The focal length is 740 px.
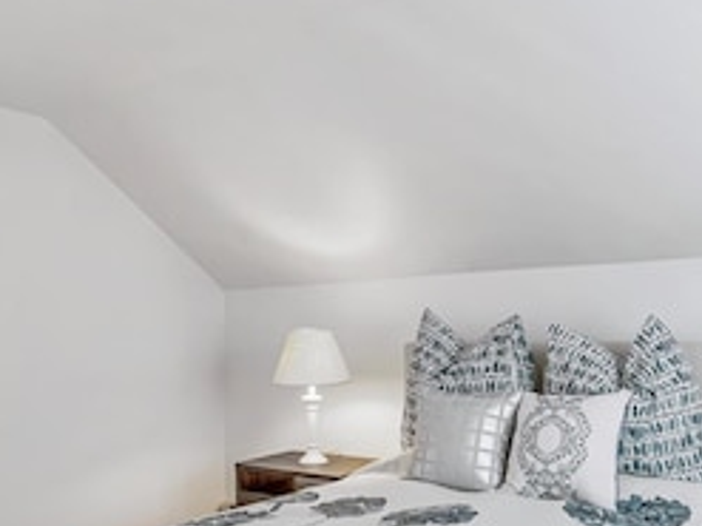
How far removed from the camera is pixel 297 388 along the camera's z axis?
4013mm

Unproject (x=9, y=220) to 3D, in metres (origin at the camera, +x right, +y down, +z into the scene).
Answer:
(-1.55, -0.18, 3.38)

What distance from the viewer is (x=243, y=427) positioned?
4.23 m

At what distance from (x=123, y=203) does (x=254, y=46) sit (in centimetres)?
149

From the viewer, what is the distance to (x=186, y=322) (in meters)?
4.16

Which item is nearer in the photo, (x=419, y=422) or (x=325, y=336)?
(x=419, y=422)

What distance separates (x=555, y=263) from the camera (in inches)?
126

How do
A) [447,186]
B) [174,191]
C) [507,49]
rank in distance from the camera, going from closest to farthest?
[507,49], [447,186], [174,191]

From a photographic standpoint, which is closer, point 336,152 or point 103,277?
point 336,152

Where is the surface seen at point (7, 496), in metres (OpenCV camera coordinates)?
(-1.55, 1.06, 3.22)

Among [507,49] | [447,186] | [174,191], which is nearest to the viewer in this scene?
[507,49]

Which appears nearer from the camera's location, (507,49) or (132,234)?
(507,49)

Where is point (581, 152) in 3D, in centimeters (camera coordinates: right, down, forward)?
(81, -37, 269)

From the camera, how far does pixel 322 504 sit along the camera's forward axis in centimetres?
225

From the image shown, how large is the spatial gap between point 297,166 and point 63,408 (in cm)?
162

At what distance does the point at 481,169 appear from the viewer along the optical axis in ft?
9.55

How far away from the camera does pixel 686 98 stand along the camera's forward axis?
2373mm

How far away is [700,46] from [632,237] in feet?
2.93

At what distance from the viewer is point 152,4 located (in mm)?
2453

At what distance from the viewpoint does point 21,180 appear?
3451mm

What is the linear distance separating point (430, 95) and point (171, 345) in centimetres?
214

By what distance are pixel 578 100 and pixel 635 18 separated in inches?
14.4

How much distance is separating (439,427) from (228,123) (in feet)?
5.01
